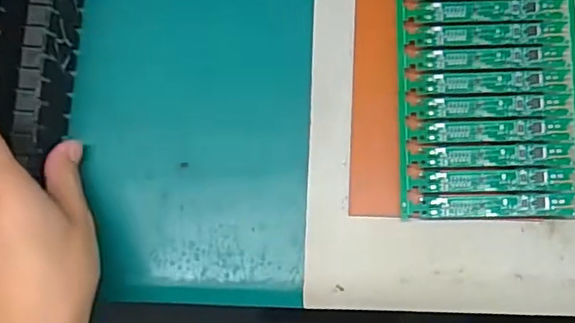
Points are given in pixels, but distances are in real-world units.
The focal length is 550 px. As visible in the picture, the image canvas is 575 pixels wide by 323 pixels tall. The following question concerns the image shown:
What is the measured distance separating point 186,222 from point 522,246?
226mm

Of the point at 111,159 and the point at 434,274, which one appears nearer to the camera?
the point at 434,274

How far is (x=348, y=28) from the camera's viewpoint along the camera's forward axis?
39.8 centimetres

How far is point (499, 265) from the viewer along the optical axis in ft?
1.132

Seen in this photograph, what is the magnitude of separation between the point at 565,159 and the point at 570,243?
5.7cm

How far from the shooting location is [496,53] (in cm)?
36.6

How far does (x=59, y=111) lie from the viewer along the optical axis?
407mm

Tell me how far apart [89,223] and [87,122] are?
0.082m

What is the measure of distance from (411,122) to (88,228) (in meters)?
0.214

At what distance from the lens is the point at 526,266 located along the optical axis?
343mm

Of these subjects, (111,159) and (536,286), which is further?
(111,159)

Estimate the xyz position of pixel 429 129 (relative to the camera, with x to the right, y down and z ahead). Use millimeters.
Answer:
(96, -21, 364)

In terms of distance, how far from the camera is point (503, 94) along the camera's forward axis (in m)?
0.359

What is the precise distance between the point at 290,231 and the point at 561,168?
0.606 ft

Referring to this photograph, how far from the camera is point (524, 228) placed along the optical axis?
348 millimetres

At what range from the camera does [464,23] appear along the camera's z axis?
0.374m

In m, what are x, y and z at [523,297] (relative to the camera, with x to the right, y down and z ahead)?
(0.157, 0.089, 0.338)

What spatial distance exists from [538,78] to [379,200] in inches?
5.29

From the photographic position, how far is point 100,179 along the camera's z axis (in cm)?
39.8

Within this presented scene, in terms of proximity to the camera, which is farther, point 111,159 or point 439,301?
point 111,159

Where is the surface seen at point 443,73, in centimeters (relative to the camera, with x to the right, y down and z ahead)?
(10.7, -5.9, 36.9)
